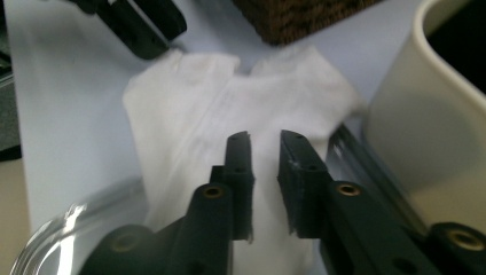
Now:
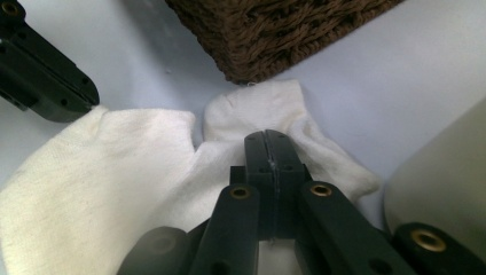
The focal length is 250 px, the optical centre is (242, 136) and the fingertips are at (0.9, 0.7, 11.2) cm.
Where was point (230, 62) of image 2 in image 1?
[268, 27]
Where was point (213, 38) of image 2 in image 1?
[256, 10]
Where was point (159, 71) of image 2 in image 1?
[213, 34]
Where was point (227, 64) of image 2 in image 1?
[265, 29]
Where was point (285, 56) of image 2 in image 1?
[305, 27]
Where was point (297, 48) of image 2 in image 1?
[314, 22]
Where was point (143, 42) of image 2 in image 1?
[200, 13]
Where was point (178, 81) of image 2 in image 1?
[226, 41]
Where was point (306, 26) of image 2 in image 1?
[322, 6]
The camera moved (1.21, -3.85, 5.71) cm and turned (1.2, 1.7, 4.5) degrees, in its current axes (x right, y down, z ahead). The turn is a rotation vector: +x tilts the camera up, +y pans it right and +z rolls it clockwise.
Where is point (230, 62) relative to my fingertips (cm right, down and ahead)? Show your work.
Match in image 1: (268, 27)
Lens distortion: small
Without the rotation = (268, 27) rotated by (-1.2, -1.7, -4.5) degrees = (252, 32)
Shift in y = 32 - 62 = -30 px
Pixels from centre = 32 - 136 = -104 px
Depth = (focal length × move down - pixels from centre × move ahead) / shift = (250 × (-3.85) - (-104) × 5.71) / (-30) = (-962.5 - (-593.84)) / (-30) = -368.66 / (-30) = 12.3 cm
Right of the camera = (x - centre x) × depth / focal length = (230 - 242) × 12.3 / 250 = -0.6 cm
Down from the camera = (y - centre y) × depth / focal length = (62 - 136) × 12.3 / 250 = -3.6 cm
Offset = (right, down, depth) - fingertips = (-0.6, -3.6, 12.3) - (0.9, 0.7, 11.2) = (-1.5, -4.3, 1.1) cm
Would closing now pinch that exact spot? no
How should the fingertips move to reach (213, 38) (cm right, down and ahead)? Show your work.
Match in image 1: (256, 10)
Lens distortion: small
Without the rotation = (256, 10) rotated by (-1.2, -1.7, -4.5) degrees = (239, 16)
Shift in x = 239 - 213 = 26 px
Pixels from centre = 239 - 242 = -3 px
Depth = (focal length × move right - pixels from centre × move ahead) / shift = (250 × 1.21 - (-3) × 5.71) / 26 = (302.5 - (-17.13)) / 26 = 319.63 / 26 = 12.3 cm
Right of the camera = (x - centre x) × depth / focal length = (213 - 242) × 12.3 / 250 = -1.4 cm
Down from the camera = (y - centre y) × depth / focal length = (38 - 136) × 12.3 / 250 = -4.8 cm
Offset = (right, down, depth) - fingertips = (-1.4, -4.8, 12.3) - (0.9, 0.7, 11.2) = (-2.3, -5.5, 1.1) cm
Would closing now pinch that exact spot? no
